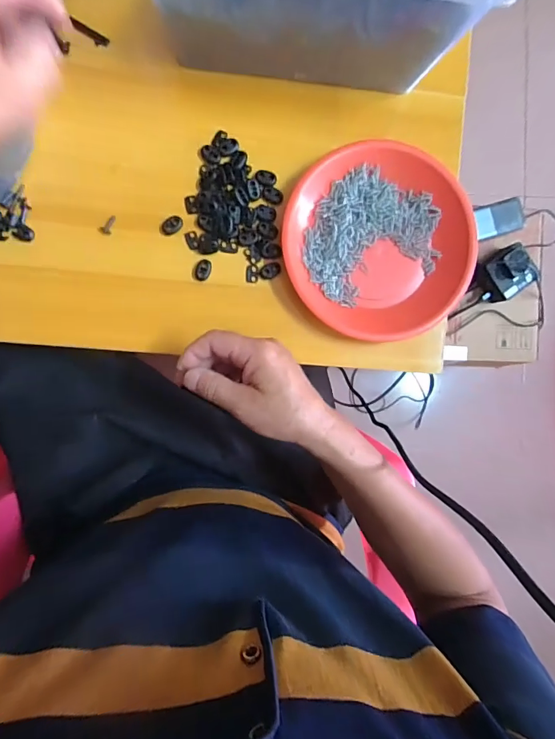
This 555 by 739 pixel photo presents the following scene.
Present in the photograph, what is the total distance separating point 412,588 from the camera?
0.40 metres

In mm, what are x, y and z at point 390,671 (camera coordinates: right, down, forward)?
(71, 190, 259)

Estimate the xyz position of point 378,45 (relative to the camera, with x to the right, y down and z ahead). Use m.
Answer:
(0.090, -0.289, 0.367)

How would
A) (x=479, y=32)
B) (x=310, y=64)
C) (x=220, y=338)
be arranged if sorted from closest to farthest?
(x=220, y=338)
(x=310, y=64)
(x=479, y=32)

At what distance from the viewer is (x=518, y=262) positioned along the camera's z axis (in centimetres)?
66.8

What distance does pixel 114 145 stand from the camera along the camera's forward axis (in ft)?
1.36

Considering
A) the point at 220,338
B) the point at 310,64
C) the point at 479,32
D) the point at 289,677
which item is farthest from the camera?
the point at 479,32

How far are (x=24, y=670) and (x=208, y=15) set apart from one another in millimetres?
475

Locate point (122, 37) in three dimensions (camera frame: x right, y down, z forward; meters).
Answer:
(-0.154, -0.329, 0.407)

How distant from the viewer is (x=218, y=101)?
43.2cm

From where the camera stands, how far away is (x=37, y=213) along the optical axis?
0.40 metres

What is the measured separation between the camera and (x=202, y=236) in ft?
1.37

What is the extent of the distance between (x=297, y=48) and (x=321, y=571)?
0.47m

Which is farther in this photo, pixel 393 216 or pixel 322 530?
pixel 322 530

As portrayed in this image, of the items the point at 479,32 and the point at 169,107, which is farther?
the point at 479,32

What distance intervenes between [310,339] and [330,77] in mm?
258

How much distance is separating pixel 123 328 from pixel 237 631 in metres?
0.29

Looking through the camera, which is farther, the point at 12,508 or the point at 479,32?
the point at 479,32

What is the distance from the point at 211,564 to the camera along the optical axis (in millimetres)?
317

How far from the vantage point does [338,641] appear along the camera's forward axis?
0.887 ft

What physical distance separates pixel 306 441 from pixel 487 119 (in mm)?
1202

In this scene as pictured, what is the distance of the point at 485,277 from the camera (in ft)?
2.31

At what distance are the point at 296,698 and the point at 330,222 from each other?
0.39m
